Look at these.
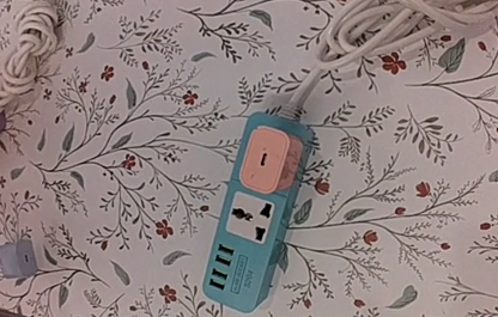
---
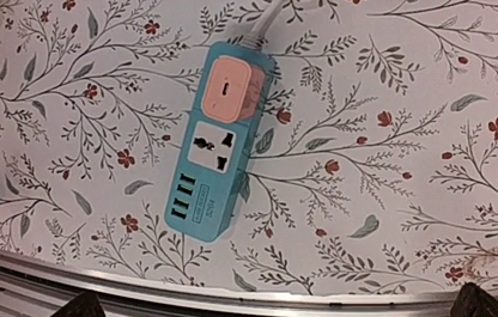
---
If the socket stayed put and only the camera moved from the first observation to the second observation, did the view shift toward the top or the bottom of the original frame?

the bottom

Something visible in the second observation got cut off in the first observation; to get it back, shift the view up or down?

down

